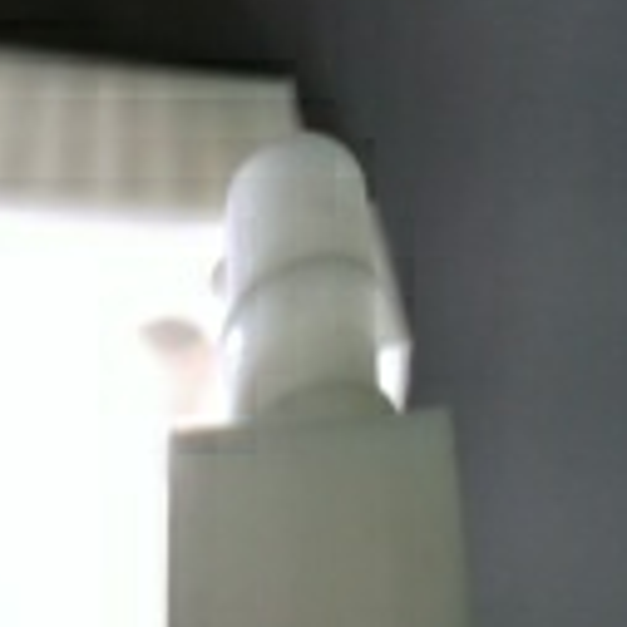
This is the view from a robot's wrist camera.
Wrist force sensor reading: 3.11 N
What is the distance between the camera and the spot @ (x=308, y=427)? about 7.9 centimetres
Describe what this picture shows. A blurry close-up shows a pale block with a rounded white piece on top, in front of a dark grey surface, with a very bright area on the left and a beige ridged strip above it.
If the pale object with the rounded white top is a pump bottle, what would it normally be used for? A pump bottle is normally used to dispense liquid such as soap or lotion.
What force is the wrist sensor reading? The wrist force sensor reads 3.11 N.
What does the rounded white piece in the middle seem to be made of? Smooth white plastic
